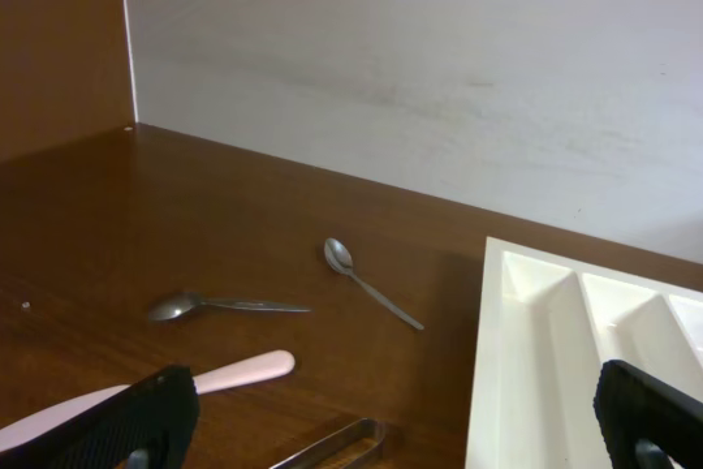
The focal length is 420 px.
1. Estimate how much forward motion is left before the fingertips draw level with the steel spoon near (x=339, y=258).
0.312m.
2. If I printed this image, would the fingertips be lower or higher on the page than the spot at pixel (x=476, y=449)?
Higher.
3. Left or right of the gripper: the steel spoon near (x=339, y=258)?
Left.
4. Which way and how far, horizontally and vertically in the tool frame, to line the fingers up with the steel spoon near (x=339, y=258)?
Left 0.063m and down 0.142m.
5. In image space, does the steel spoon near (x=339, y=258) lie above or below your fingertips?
Above.
